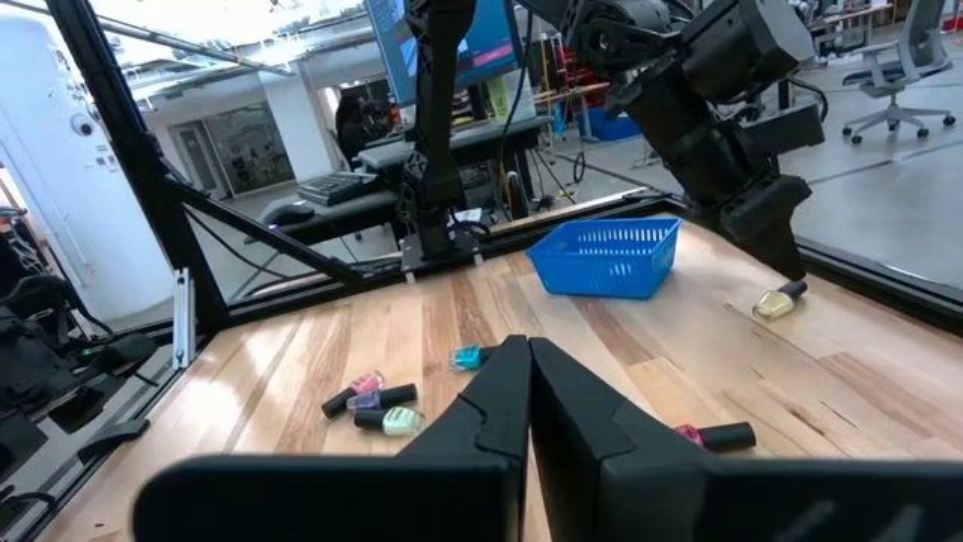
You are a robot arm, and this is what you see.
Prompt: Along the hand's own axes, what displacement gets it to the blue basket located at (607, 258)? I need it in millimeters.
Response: In the gripper's own frame, the offset from the fingertips to the blue basket located at (607, 258) is 119 millimeters to the right, 111 millimeters down and 391 millimeters forward.

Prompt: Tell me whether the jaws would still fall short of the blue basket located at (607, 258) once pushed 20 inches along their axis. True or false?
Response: False

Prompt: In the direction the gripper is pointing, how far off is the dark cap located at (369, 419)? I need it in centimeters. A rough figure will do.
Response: 25 centimeters forward.

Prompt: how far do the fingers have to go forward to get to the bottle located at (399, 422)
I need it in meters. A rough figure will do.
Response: The bottle located at (399, 422): 0.23 meters.

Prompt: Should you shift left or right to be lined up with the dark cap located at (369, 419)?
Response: That's left.

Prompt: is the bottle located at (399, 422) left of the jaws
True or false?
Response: True

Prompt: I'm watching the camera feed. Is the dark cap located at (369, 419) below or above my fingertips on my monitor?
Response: In the photo, the dark cap located at (369, 419) is below the fingertips.

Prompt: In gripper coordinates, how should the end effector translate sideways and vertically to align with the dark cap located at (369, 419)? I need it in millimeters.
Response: The in-plane displacement from the gripper axis to the dark cap located at (369, 419) amounts to 108 millimeters to the left and 206 millimeters down.

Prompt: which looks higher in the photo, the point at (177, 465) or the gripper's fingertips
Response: The gripper's fingertips are higher in the photo.

